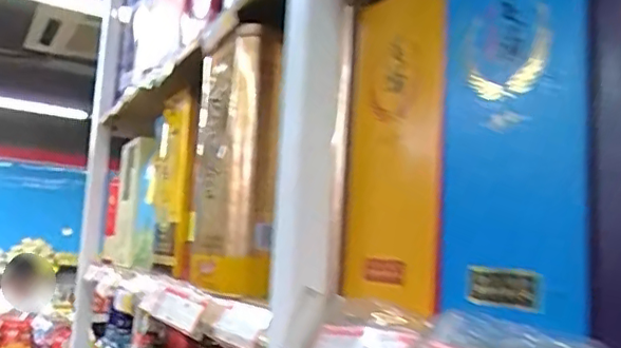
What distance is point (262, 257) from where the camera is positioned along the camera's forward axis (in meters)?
0.57

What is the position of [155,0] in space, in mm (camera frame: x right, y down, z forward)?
(-277, -311, 1112)

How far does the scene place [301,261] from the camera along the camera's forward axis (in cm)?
42.7

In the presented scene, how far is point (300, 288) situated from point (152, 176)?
612 mm

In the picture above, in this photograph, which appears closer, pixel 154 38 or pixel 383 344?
pixel 383 344

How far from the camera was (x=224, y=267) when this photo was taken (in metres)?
0.59

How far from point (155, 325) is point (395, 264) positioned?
0.82 m

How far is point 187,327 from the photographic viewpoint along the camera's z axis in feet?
2.01

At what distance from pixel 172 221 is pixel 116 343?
40.0 centimetres

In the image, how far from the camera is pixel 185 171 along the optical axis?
835 mm

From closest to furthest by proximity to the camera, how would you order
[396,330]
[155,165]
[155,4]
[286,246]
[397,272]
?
[396,330], [397,272], [286,246], [155,165], [155,4]

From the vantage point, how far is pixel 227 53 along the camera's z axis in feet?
2.07

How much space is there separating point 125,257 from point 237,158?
53.3cm

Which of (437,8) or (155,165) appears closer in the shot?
(437,8)

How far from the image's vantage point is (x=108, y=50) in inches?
51.13

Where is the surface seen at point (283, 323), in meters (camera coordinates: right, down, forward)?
(-0.019, 0.105, 0.435)

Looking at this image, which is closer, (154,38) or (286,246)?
(286,246)

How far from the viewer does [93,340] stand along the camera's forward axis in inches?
46.12

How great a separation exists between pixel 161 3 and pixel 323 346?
2.881ft

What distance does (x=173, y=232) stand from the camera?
0.84m

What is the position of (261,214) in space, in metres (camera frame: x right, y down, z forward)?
(-0.046, 0.038, 0.587)

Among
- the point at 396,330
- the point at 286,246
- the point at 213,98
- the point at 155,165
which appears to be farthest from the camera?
the point at 155,165

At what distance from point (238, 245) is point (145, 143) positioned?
0.53m
